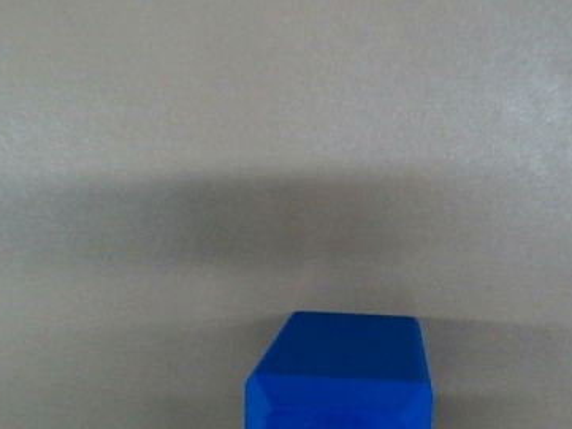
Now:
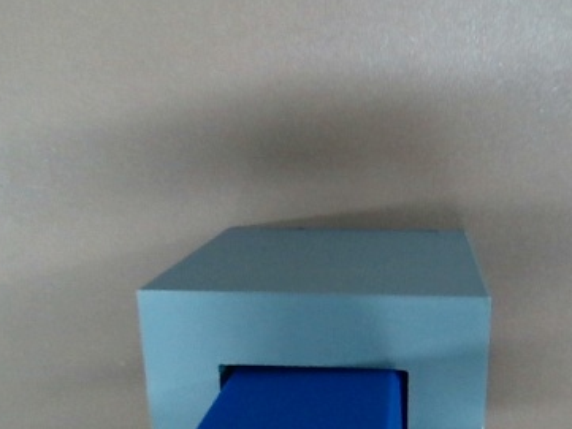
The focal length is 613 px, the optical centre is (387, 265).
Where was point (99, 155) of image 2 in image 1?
out of view
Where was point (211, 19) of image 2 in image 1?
out of view
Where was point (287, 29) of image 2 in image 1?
out of view
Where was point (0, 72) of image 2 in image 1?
out of view
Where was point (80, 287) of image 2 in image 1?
out of view
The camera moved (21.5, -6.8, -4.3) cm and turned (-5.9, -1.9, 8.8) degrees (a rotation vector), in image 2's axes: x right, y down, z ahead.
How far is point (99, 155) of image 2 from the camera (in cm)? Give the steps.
Match in image 1: out of view, so can't triangulate
Estimated depth ≈ 22.9 cm
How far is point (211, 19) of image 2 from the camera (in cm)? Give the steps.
Match in image 1: out of view, so can't triangulate
Estimated depth ≈ 21.5 cm
